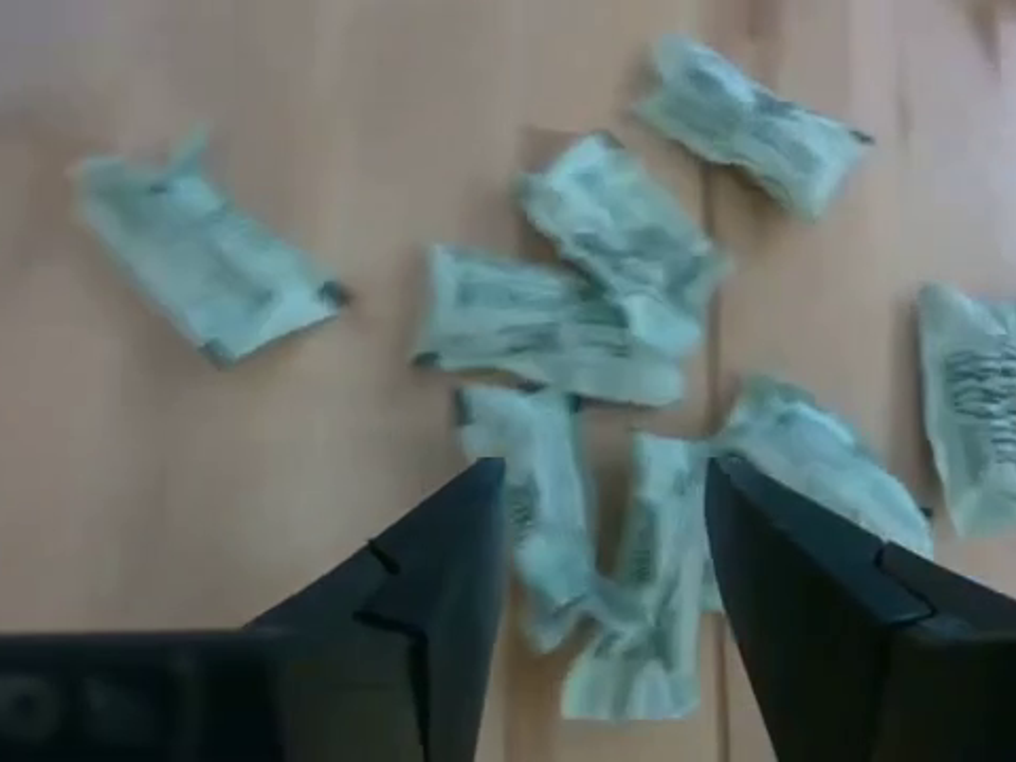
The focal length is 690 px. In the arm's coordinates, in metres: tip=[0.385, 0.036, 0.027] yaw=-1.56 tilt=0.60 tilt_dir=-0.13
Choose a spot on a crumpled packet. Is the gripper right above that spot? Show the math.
Crumpled packet: at (545, 509)
Where the gripper would land: (593, 505)
Gap right in the image ≈ -0.011 m
Gap up in the image ≈ -0.001 m
Image right, in the arm's axes = (cos(yaw), sin(yaw)) = (cos(-1.56), sin(-1.56)) = (0.011, -1.000)
Image up, in the arm's axes = (-sin(yaw), cos(yaw)) = (1.000, 0.011)
Move = gap right × image right + gap up × image up = -0.011 × (0.011, -1.000) + (-0.001) × (1.000, 0.011) = (-0.001, 0.011) m
New position = tip + move = (0.385, 0.036) + (-0.001, 0.011) = (0.384, 0.047) m
Length of the move = √((-0.001)² + 0.011²) = 0.011 m
Lined up (within 0.02 m)? 0.011 < 0.02, so yes
